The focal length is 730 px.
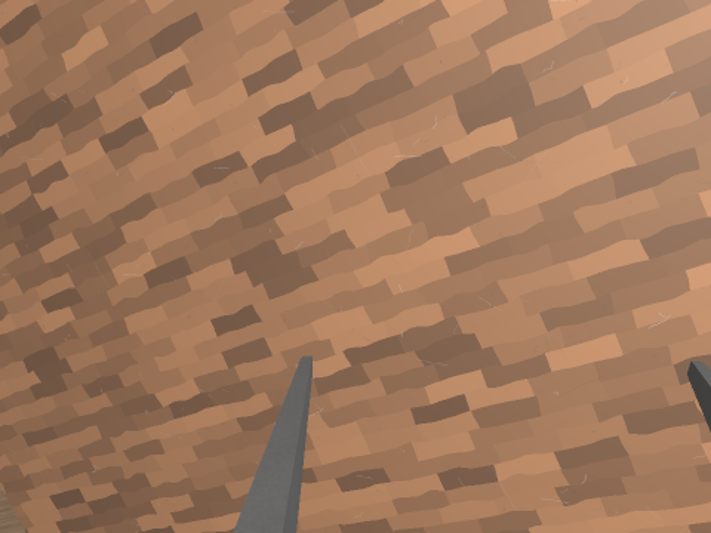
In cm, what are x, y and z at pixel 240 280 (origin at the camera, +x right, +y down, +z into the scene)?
(-5.6, 0.7, 36.1)

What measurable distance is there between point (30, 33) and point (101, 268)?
123mm

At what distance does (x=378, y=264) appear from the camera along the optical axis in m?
0.328

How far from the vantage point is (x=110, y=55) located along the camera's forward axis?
35.1 centimetres

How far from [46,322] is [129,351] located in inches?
2.30

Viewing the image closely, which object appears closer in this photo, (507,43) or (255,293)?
(507,43)

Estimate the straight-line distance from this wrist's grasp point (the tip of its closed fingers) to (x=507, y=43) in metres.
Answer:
0.163

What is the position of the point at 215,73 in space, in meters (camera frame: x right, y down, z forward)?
(-0.063, -0.087, 0.332)

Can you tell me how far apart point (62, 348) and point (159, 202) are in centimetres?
12.2

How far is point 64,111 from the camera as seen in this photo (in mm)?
372

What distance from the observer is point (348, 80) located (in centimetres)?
30.8

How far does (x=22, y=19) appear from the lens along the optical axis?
365 mm

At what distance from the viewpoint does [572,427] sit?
31.5cm

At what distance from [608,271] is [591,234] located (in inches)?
0.64

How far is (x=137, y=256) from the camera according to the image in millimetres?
382

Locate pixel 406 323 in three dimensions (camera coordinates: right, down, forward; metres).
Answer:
(0.023, 0.026, 0.332)

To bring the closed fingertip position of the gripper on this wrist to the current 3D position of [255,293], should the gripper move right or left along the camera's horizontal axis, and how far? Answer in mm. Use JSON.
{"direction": "left", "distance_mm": 80}

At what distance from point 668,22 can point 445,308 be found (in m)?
0.142

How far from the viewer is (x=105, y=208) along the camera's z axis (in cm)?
38.0

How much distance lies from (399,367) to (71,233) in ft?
0.631

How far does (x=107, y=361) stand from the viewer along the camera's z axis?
41.4 centimetres
